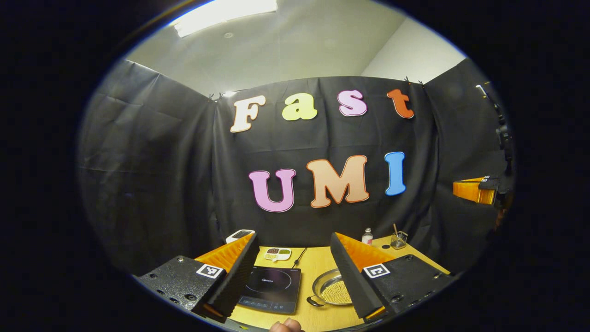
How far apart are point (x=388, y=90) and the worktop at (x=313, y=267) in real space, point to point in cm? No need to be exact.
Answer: 132 centimeters or so.
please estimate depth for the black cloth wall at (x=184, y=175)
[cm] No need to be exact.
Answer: The depth is 74 centimeters.
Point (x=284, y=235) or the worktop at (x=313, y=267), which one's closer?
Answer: The closer one is the worktop at (x=313, y=267).
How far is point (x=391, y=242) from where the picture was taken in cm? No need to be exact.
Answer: Around 63 centimeters.
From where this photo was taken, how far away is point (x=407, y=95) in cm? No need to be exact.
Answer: Estimated at 68 centimeters.
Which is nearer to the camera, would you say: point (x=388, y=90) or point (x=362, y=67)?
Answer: Point (x=388, y=90) is nearer the lens.
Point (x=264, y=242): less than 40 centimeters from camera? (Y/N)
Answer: N
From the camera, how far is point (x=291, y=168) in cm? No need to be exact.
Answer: Looks like 85 centimeters.
